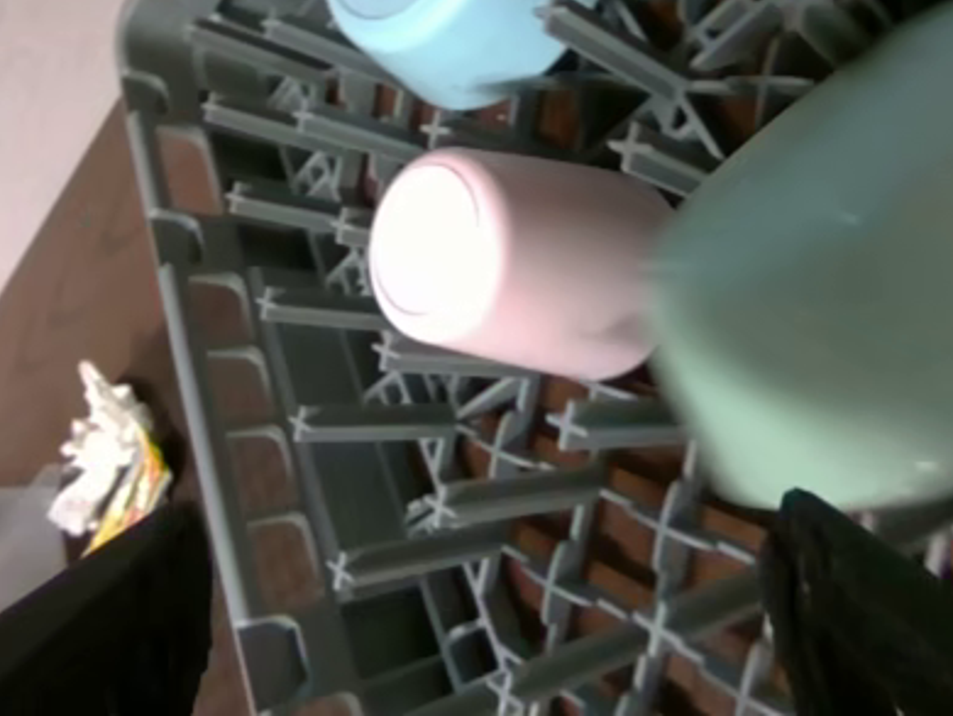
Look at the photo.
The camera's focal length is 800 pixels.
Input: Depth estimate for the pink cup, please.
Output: 21.6 cm
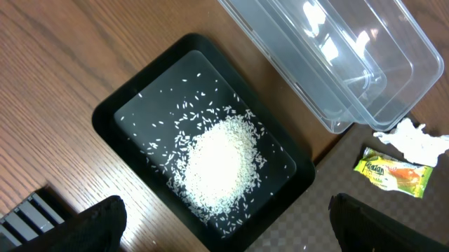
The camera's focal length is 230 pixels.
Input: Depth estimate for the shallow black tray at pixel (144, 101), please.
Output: 32.6 cm
